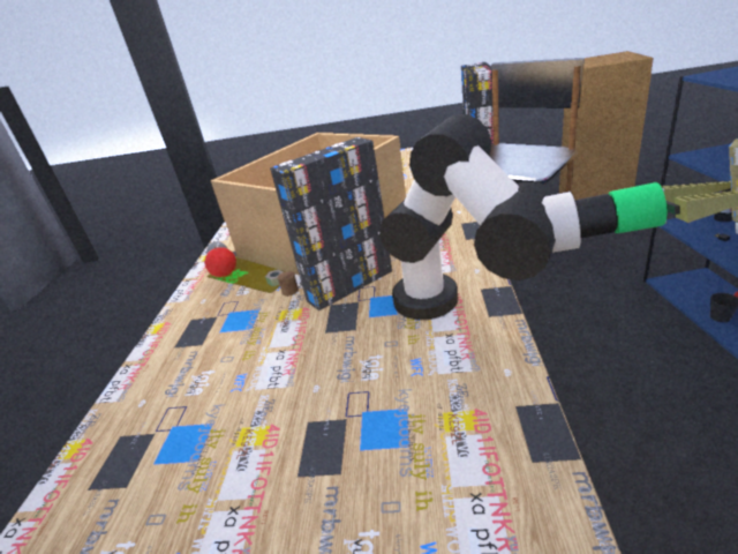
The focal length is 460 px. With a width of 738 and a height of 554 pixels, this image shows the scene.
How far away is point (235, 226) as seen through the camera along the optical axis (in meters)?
1.194

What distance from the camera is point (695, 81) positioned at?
1506 mm

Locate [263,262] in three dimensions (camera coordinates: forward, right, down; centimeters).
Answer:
(120.1, -27.3, -3.7)

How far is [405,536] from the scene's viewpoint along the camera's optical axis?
554 mm

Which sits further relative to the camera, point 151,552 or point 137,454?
point 137,454

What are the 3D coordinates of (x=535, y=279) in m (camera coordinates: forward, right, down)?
(2.119, 0.762, 0.013)

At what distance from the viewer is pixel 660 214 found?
1.927 feet

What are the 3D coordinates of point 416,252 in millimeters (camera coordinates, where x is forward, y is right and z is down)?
(829, 86, -44)

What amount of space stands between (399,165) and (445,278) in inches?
17.56

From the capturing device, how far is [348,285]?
39.81 inches

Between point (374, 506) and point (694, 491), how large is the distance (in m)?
1.072

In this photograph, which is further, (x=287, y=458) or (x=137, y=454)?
(x=137, y=454)

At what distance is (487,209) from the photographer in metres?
0.656

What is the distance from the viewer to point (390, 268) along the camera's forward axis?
1069 millimetres

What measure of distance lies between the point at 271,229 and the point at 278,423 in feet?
1.674

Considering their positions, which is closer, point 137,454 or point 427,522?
point 427,522

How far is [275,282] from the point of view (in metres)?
1.100

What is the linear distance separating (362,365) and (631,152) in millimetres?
2255

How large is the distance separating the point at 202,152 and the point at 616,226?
216.7 cm

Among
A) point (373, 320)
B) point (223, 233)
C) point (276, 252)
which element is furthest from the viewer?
point (223, 233)

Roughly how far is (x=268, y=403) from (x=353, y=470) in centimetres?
20.8

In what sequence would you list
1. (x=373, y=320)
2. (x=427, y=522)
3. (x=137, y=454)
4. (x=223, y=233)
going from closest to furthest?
(x=427, y=522) < (x=137, y=454) < (x=373, y=320) < (x=223, y=233)

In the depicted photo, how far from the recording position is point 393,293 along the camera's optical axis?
3.073 feet
